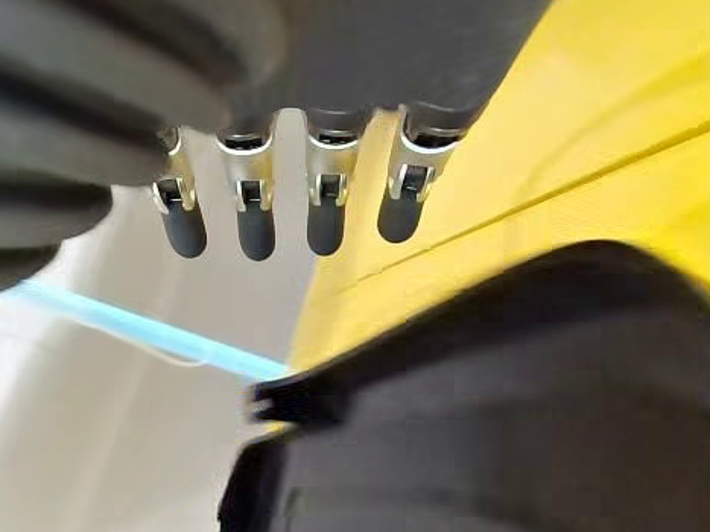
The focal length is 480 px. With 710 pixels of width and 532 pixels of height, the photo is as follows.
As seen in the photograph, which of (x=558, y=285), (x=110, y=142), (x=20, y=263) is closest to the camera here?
(x=110, y=142)

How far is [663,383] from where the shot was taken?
0.168m

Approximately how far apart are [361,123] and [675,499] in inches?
5.62

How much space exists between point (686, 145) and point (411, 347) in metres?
0.136

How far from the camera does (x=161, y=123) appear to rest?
2.54 inches

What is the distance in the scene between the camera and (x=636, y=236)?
0.666 ft

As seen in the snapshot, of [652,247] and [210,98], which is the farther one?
[652,247]

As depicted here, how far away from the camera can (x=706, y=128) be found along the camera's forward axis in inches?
7.96

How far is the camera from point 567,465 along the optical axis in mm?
182

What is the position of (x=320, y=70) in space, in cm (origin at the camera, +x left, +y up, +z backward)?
(0.5, 2.8, -7.4)

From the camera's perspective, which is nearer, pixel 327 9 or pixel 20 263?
pixel 327 9

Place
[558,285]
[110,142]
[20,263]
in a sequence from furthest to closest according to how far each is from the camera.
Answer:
[558,285] > [20,263] > [110,142]

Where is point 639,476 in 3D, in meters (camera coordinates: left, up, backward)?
(-0.090, -0.068, -0.162)

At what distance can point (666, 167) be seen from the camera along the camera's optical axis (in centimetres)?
20.8

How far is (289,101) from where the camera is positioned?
0.257ft

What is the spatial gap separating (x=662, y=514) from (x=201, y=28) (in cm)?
17.8

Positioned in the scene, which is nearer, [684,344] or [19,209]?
[19,209]

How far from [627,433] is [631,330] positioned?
3.6 cm

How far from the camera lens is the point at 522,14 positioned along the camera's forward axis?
7.1 cm

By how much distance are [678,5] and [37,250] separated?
266 mm

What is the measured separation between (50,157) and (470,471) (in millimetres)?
199

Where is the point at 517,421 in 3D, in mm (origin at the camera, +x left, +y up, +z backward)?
(-66, -64, -203)

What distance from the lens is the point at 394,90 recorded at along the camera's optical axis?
80 millimetres
